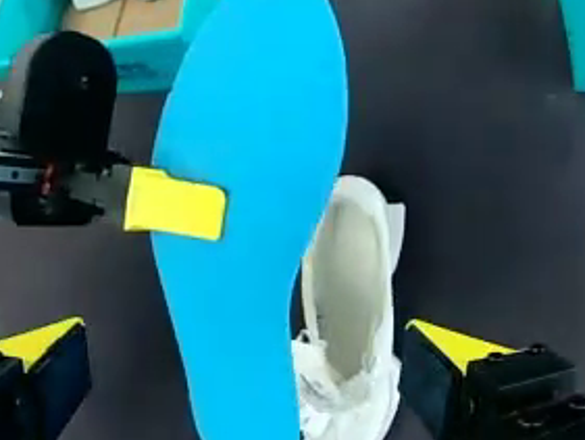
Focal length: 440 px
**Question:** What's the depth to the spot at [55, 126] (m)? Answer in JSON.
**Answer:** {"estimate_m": 0.208}

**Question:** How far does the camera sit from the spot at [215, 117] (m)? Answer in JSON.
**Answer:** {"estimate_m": 0.182}

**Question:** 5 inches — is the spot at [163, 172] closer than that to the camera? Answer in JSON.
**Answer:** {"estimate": false}

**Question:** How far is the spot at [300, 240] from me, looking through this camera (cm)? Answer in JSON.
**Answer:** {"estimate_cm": 17.1}

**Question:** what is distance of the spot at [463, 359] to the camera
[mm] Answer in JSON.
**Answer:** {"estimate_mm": 88}

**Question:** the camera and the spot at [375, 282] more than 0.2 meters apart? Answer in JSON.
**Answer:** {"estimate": true}

